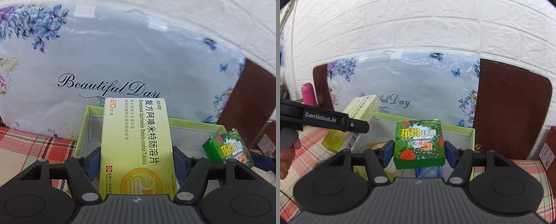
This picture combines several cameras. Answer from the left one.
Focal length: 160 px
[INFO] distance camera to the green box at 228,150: 170 mm
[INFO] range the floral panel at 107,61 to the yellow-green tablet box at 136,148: 151 mm
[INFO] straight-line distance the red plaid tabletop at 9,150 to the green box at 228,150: 373 mm
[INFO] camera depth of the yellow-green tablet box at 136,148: 134 mm
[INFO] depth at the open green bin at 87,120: 258 mm
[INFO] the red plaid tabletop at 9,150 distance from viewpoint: 238 mm
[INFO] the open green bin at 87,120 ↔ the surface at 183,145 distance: 206 mm
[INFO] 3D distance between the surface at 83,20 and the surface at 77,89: 113 mm
